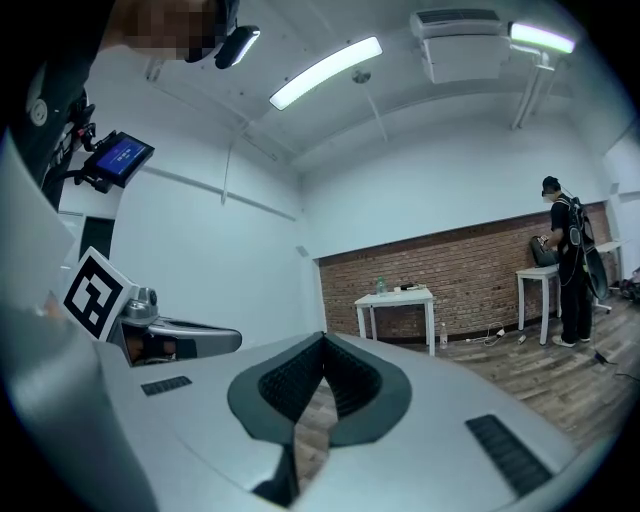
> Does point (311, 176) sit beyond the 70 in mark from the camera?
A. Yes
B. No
A
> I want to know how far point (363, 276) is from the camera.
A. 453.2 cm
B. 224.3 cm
B
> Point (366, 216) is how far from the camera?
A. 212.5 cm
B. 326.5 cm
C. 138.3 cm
A
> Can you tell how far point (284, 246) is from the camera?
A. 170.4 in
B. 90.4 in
B
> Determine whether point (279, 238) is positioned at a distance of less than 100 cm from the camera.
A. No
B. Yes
A
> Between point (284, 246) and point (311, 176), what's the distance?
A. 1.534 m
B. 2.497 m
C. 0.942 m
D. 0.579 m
A
